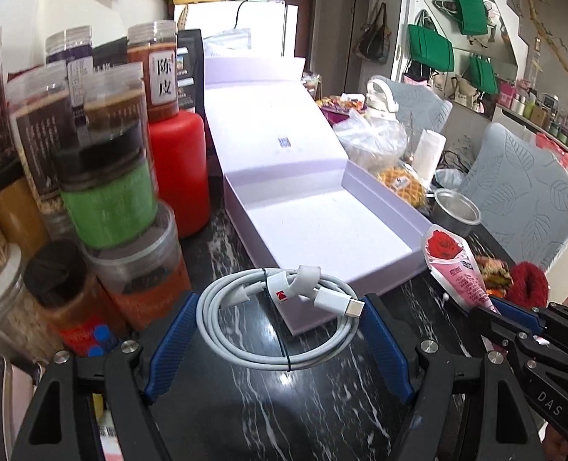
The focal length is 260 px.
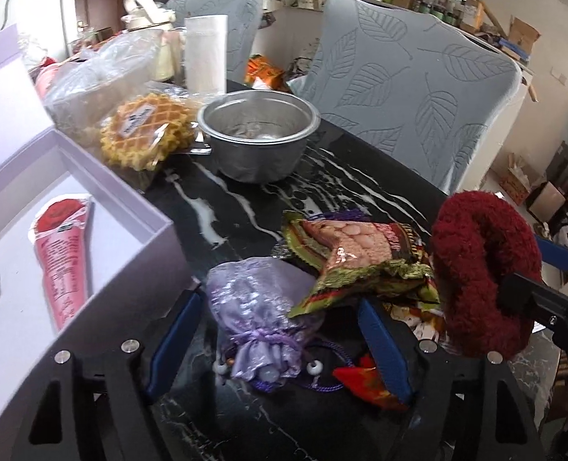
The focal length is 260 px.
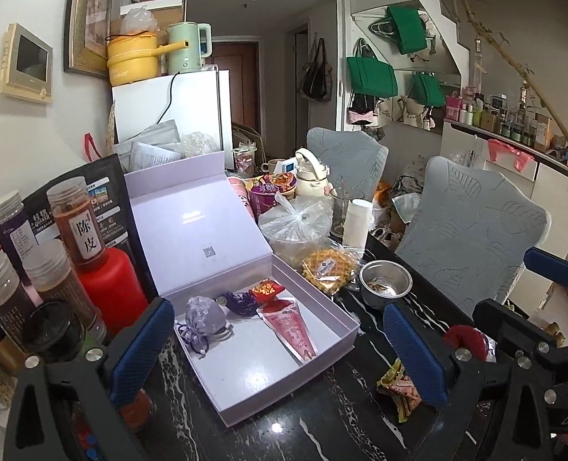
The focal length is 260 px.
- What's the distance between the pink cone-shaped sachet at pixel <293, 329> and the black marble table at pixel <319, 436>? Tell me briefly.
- I'd say 17.2 centimetres.
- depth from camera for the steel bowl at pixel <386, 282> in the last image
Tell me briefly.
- Estimated at 46.1 centimetres.
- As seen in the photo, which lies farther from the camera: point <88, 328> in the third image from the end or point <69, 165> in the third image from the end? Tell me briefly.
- My answer is point <88, 328> in the third image from the end.
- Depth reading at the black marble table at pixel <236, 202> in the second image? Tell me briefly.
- Roughly 19.6 centimetres.
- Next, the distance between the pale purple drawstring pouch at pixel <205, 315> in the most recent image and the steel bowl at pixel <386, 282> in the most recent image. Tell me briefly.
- My estimate is 33.4 centimetres.
